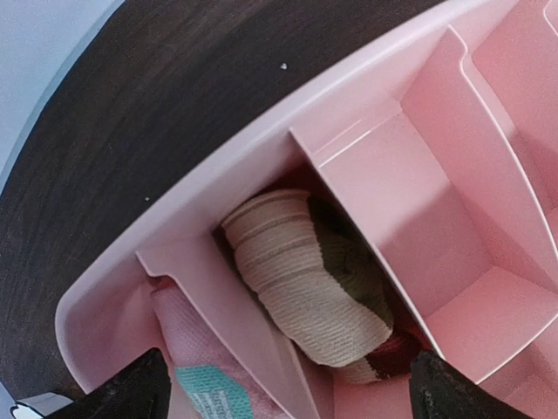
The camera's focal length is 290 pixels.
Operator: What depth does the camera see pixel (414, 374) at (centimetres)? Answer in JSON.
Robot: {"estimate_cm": 9}
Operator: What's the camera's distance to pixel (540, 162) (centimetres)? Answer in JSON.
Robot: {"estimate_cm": 13}
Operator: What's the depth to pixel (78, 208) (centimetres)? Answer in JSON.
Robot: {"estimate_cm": 17}
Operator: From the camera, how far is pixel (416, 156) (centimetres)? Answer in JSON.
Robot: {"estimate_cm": 14}
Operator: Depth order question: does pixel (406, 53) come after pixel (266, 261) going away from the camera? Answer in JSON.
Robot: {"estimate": false}
